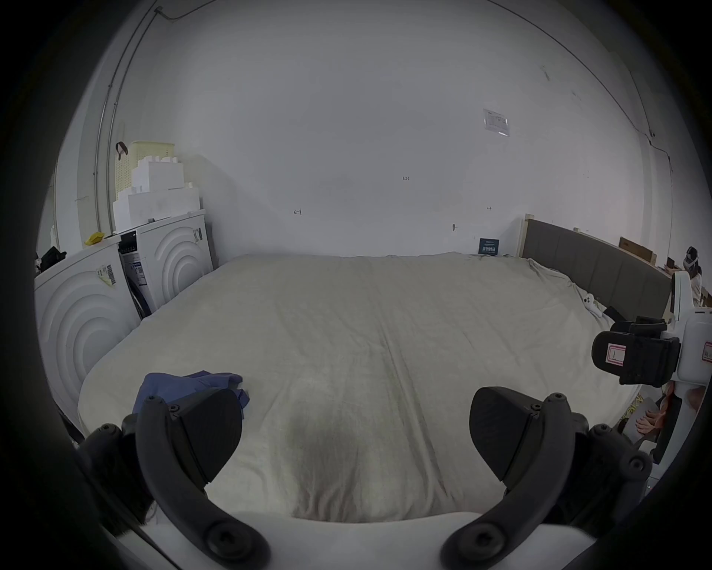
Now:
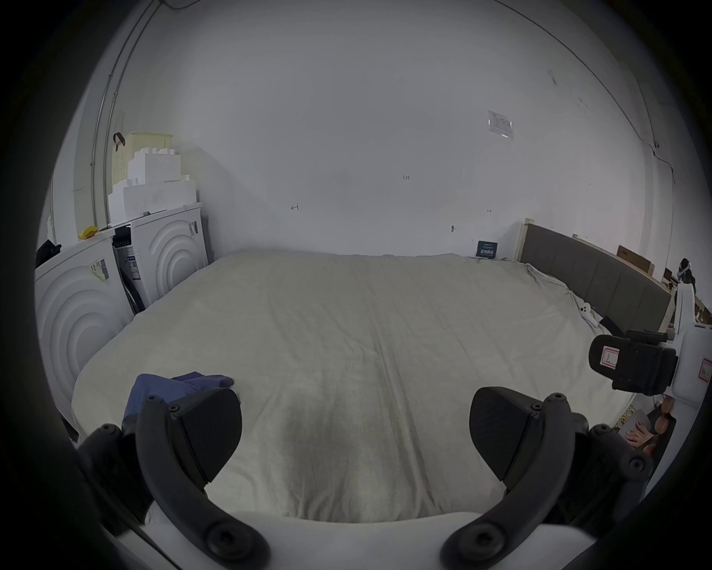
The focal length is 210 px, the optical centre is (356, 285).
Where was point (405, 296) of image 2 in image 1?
[410, 293]
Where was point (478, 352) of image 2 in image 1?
[483, 344]
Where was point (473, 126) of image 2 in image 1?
[469, 125]
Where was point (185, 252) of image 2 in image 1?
[190, 258]
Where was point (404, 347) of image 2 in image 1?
[410, 342]
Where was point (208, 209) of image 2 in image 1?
[212, 216]
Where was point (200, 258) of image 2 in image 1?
[205, 264]
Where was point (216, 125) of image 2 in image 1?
[217, 133]
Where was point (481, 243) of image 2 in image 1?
[482, 240]
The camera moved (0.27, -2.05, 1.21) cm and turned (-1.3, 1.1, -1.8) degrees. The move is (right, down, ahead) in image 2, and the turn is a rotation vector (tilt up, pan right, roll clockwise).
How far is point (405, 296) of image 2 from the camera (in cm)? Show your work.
Same point in image 1: (410, 293)
Lens distortion: small
With the camera's turn undone = (410, 293) rotated by (1.3, -1.1, 1.8) degrees = (405, 290)
Parallax in y = 290 − 296 = -6 px, too small to triangulate
Depth ≈ 74.2 cm
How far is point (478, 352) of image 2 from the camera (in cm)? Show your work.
Same point in image 1: (483, 344)
Lens distortion: too large to triangulate
Depth ≈ 47.8 cm
